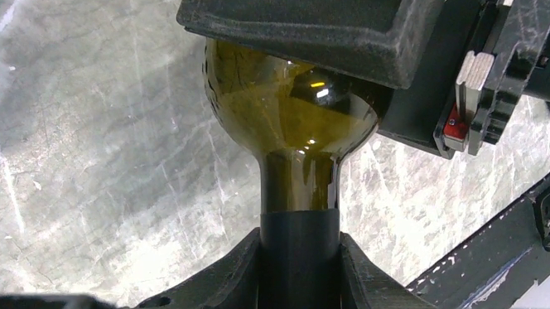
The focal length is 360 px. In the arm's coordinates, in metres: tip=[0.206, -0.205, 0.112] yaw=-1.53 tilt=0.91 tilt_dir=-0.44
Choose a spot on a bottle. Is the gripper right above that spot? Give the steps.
Bottle: pixel (299, 112)
Spot straight below the gripper: (232, 207)
Offset right in the picture: about -0.015 m (as if seen from straight overhead; perspective puts the point's pixel right of the landing spot)
Offset up in the picture: about 0.049 m
Picture right, in the arm's axes = (cos(yaw), sin(yaw)) = (cos(-1.53), sin(-1.53)) = (0.041, -0.999)
Picture up, in the arm's axes = (-sin(yaw), cos(yaw)) = (0.999, 0.041)
Move = offset right * picture right + offset up * picture up = -0.015 * (0.041, -0.999) + 0.049 * (0.999, 0.041) = (0.048, 0.017) m
New position = tip + move = (0.206, -0.205) + (0.048, 0.017) = (0.254, -0.188) m
Length of the move = sqrt(0.048^2 + 0.017^2) = 0.051 m
Lined up (within 0.02 m)? 0.051 >= 0.02, so no
